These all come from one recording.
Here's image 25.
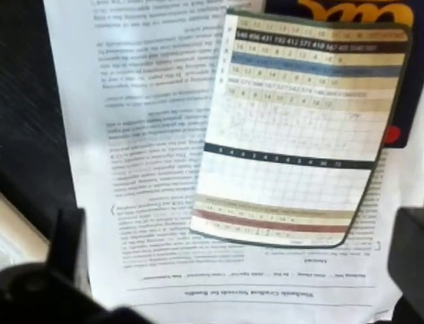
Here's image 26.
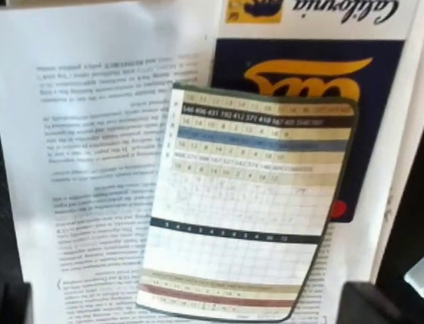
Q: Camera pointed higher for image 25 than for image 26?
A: no
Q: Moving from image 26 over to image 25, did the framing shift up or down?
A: down
